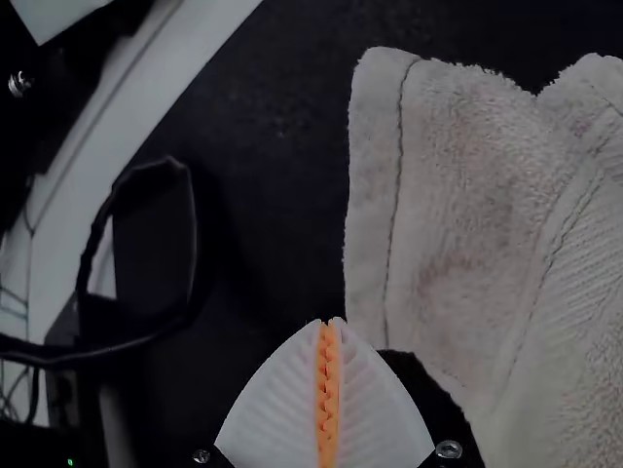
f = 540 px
Operator: Quick one: the spot at [298, 327] or the spot at [571, 188], which is farther out from the camera?
Robot: spot at [298, 327]
Operator: Am I right that the spot at [188, 183] is closer to the camera than the spot at [52, 225], or not? Answer yes or no.
Robot: Yes
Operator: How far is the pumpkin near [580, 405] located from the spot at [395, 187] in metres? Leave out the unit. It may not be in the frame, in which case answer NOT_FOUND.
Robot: NOT_FOUND
